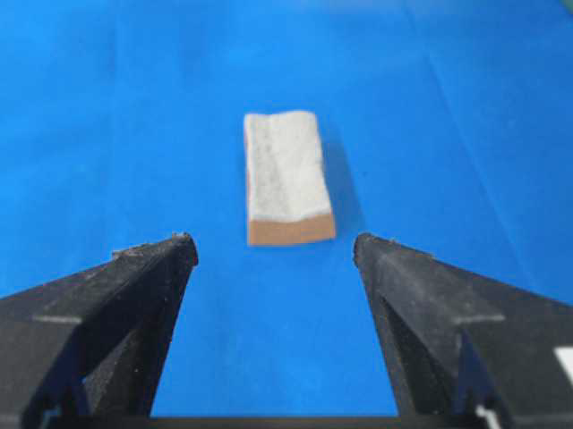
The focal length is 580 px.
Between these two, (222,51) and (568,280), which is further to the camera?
(222,51)

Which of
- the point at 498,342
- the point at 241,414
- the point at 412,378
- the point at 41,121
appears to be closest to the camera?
the point at 498,342

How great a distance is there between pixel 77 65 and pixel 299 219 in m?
0.291

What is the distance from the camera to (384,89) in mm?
499

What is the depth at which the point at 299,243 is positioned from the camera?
395mm

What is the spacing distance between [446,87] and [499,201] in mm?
133

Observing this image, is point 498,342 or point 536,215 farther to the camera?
point 536,215

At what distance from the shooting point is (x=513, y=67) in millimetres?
512

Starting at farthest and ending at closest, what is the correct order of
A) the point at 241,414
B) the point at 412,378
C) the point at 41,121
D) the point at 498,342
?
1. the point at 41,121
2. the point at 241,414
3. the point at 412,378
4. the point at 498,342

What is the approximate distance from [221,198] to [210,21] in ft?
0.784

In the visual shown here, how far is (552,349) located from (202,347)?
0.951 feet

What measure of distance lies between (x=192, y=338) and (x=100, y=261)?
0.293ft

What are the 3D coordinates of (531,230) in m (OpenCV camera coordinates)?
(0.169, 0.005, 0.396)

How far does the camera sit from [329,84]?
1.661 ft

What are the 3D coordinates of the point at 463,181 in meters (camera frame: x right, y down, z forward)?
(0.133, -0.030, 0.427)

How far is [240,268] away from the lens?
1.262ft

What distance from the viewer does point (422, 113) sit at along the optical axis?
0.479 meters

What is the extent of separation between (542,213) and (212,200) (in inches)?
9.17

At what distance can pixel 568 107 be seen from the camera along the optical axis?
0.475 m

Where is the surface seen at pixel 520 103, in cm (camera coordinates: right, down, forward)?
(19.6, -9.9, 48.0)

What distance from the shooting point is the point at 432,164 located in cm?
44.1

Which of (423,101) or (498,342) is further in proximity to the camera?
(423,101)

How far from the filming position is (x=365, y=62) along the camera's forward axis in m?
0.525
